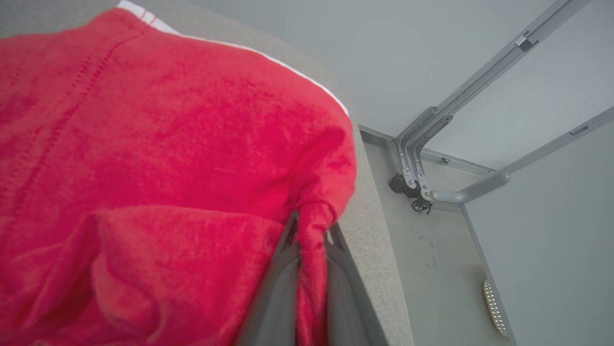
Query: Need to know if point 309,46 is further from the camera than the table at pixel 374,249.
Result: yes
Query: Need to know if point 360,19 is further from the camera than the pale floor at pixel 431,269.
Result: no
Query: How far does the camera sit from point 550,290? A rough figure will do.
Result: approximately 55 cm
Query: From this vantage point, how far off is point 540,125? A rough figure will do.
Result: approximately 84 cm
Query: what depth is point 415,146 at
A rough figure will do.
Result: approximately 87 cm
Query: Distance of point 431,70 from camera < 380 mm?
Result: no
